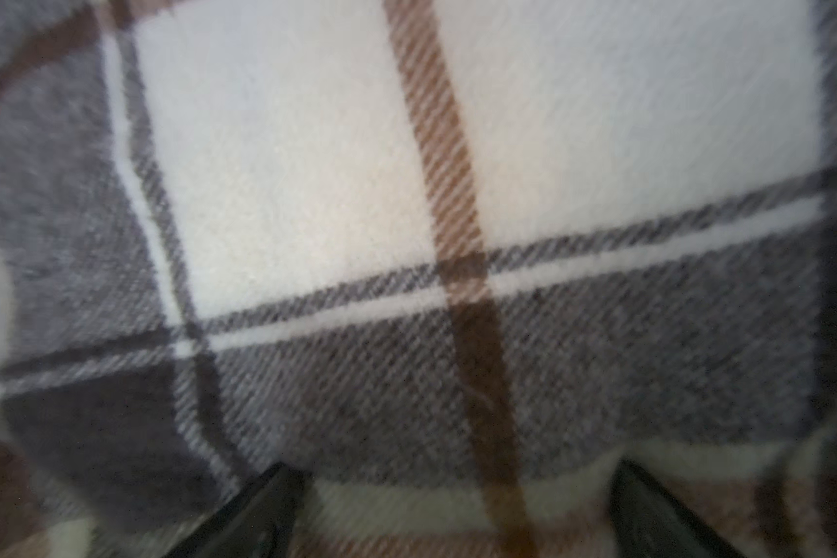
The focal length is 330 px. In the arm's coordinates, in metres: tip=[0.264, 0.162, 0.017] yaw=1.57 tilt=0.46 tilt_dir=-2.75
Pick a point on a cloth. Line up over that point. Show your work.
Cloth: pixel (446, 252)
Spot straight below the gripper: (456, 479)
Offset right in the picture ≈ 0.000 m
Offset up in the picture ≈ 0.060 m
Picture right, in the arm's axes = (cos(yaw), sin(yaw)) = (cos(1.57), sin(1.57)) = (0.001, 1.000)
Picture up, in the arm's axes = (-sin(yaw), cos(yaw)) = (-1.000, 0.001)
Move = offset right · picture right + offset up · picture up = 0.000 · (0.001, 1.000) + 0.060 · (-1.000, 0.001) = (-0.060, 0.000) m
Target = tip + move = (0.264, 0.162) + (-0.060, 0.000) = (0.204, 0.162) m
Length of the move = √((-0.060)² + 0.000²) = 0.060 m
Lined up before moving (within 0.02 m)? 0.060 ≥ 0.02, so no
